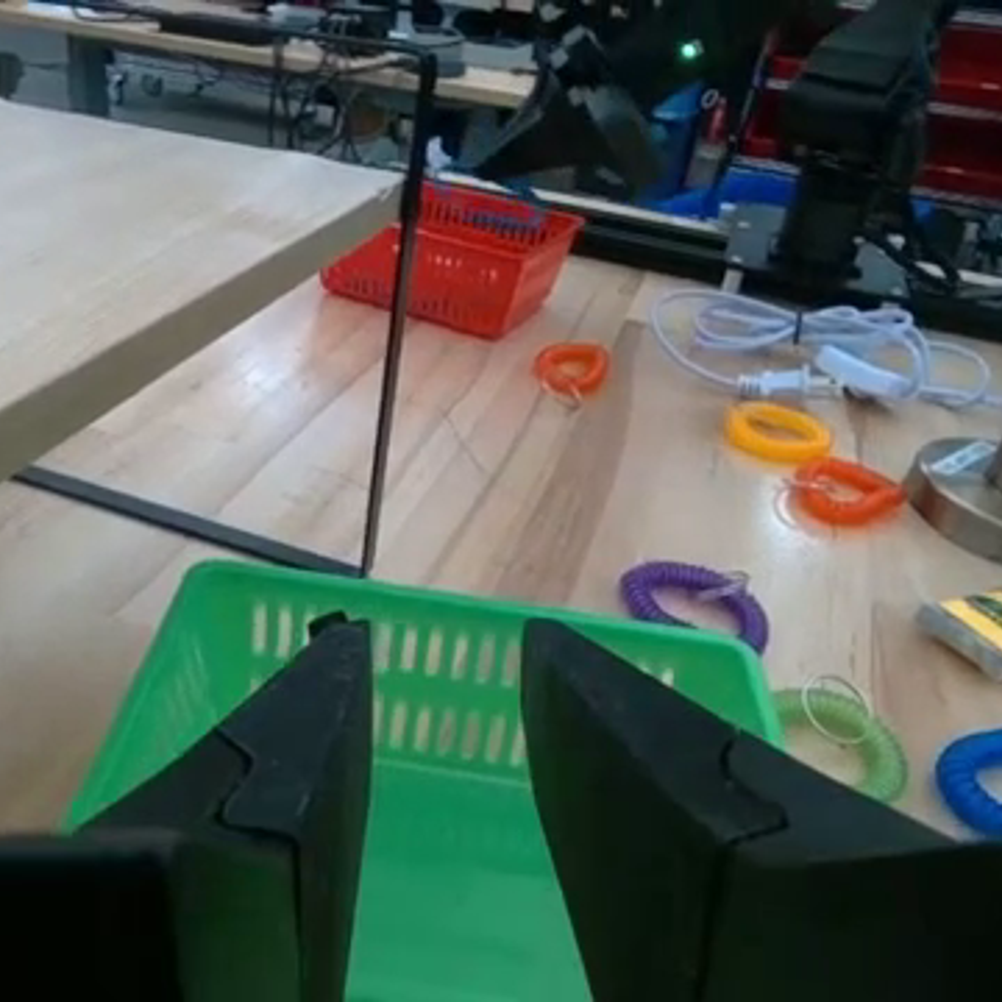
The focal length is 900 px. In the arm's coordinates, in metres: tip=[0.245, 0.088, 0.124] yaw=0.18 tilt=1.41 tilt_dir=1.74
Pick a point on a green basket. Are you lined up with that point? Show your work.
Green basket: at (463, 931)
Spot straight below the gripper: below the image
Error right in the image: about 0.021 m
Error up in the image: about 0.062 m
Image right, in the arm's axes = (cos(yaw), sin(yaw)) = (cos(0.18), sin(0.18)) = (0.984, 0.179)
Image up, in the arm's axes = (-sin(yaw), cos(yaw)) = (-0.179, 0.984)
Move = error right * image right + error up * image up = 0.021 * (0.984, 0.179) + 0.062 * (-0.179, 0.984) = (0.010, 0.065) m
New position = tip + move = (0.245, 0.088) + (0.010, 0.065) = (0.255, 0.153) m
Distance to move = sqrt(0.010^2 + 0.065^2) = 0.066 m
Lined up (within 0.02 m)? 0.066 >= 0.02, so no
